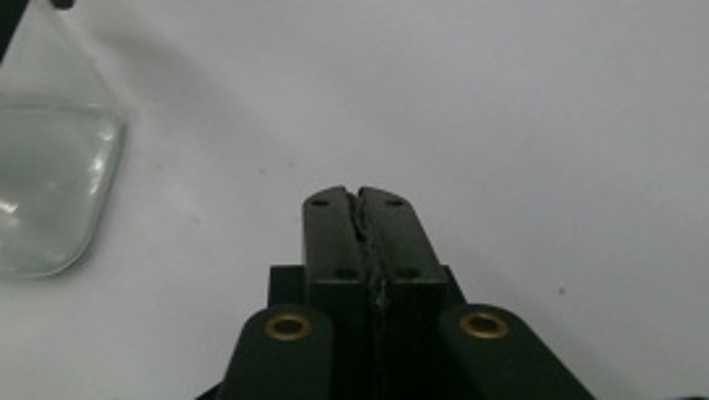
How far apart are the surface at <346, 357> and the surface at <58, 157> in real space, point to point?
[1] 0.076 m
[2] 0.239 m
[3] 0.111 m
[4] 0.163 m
[4]
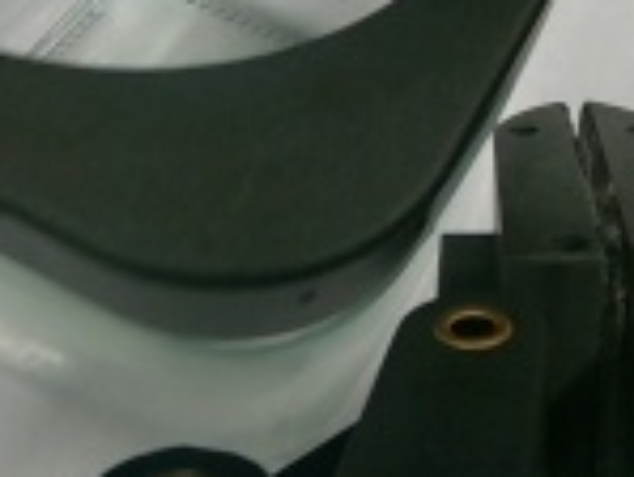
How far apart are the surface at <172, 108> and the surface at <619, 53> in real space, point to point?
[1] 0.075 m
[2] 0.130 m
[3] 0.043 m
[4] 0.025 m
[2]
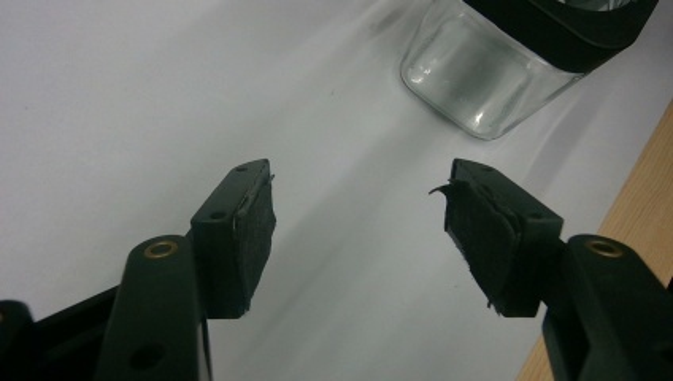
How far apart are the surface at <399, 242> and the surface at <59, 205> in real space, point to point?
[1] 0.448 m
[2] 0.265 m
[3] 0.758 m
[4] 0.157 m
[4]
